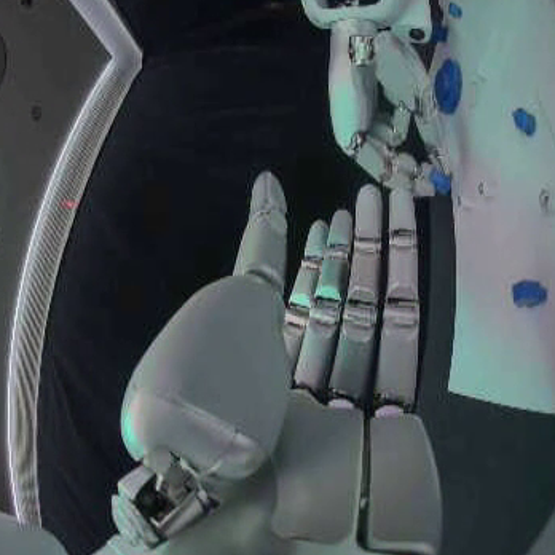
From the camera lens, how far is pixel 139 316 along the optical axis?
663 millimetres

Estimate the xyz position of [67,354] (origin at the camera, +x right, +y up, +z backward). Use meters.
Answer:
(-0.937, -0.307, -0.662)

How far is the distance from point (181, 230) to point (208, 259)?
0.489 ft

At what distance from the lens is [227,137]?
774mm

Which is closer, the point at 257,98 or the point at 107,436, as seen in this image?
the point at 107,436

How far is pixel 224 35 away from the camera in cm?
94.7

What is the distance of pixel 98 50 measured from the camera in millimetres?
724

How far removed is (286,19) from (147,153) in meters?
1.005

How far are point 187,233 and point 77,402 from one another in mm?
785

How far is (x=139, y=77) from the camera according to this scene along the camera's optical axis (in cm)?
101.4

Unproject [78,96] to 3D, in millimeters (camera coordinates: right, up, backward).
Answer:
(-1120, 833, -714)

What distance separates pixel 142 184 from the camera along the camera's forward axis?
2.575 feet

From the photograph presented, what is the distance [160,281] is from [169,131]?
587 millimetres

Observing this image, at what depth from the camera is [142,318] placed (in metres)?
0.661

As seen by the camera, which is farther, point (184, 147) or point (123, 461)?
point (184, 147)

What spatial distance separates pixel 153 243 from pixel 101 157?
2.344 ft

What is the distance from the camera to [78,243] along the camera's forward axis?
0.777 meters

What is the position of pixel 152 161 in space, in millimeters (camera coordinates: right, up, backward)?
(-554, 416, -806)

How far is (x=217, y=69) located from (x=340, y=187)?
836mm

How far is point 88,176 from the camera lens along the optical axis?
2.849 ft

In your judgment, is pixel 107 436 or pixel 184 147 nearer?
pixel 107 436
